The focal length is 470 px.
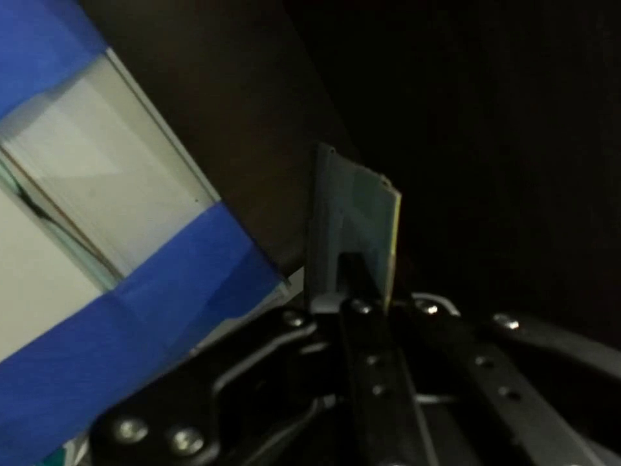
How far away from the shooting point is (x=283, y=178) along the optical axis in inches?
19.83

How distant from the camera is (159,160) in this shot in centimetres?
20.2

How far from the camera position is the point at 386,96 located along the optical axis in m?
0.387

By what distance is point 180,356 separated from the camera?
0.212 metres

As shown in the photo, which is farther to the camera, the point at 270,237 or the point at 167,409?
the point at 270,237

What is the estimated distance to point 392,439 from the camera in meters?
0.074

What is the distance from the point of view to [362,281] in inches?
5.76

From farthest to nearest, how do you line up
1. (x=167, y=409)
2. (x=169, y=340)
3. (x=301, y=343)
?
(x=169, y=340) → (x=301, y=343) → (x=167, y=409)

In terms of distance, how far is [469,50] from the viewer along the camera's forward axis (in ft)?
0.863

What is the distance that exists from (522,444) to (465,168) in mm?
295

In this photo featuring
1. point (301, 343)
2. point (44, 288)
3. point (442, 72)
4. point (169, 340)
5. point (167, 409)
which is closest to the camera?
point (167, 409)

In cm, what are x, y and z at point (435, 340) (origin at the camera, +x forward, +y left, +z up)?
(11.1, -2.9, -2.5)

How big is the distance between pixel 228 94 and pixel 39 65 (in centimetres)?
29.9

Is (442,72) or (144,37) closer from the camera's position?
(442,72)

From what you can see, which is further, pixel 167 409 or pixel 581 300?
pixel 581 300

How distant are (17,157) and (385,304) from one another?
0.483ft

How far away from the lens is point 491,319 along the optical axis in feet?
0.404

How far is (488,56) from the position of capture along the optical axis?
0.253 m

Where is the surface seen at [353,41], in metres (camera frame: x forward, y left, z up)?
(0.376, -0.033, 0.151)

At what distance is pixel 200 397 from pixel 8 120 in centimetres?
14.2

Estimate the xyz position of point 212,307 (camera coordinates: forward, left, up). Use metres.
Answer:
(0.217, 0.045, -0.034)

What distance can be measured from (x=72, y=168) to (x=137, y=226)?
3.5 cm

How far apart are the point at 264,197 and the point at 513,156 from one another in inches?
10.66
